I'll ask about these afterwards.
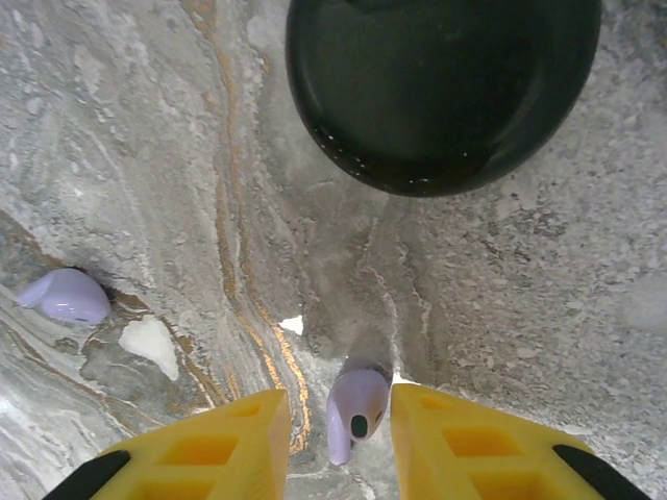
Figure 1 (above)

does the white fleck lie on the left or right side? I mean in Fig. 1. Left.
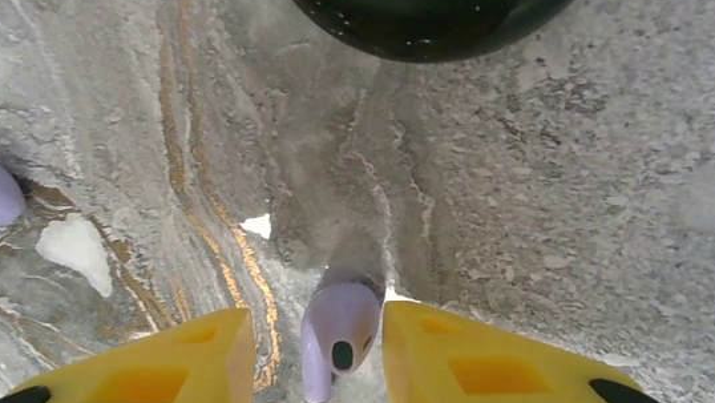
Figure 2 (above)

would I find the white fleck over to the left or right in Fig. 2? Left.
